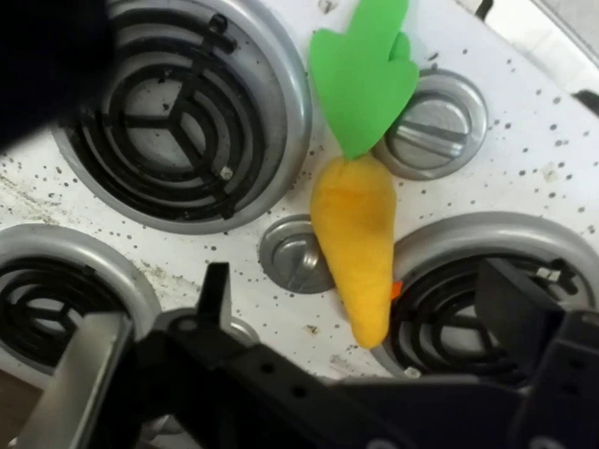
Give a pixel on the carrot, and its distance along the optical axis in inches.
x=355, y=219, 8.4 in
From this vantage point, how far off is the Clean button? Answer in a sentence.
I don't see any Clean button in this image.
does pixel x=70, y=408 exceed 4.5 in in distance from the camera
Reply YES or NO.
NO
